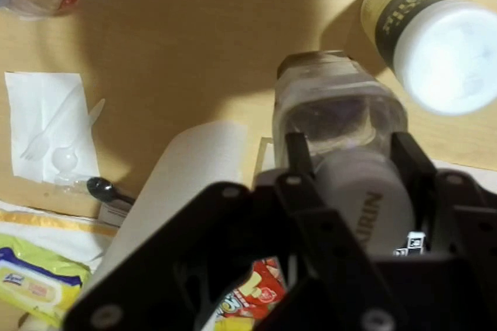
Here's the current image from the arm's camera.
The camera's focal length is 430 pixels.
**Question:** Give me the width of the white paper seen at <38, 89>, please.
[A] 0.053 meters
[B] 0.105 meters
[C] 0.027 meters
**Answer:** [B]

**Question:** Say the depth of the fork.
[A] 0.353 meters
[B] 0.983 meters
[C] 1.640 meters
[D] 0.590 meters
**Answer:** [D]

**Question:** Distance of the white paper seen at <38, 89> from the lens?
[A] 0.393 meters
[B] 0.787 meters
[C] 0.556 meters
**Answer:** [C]

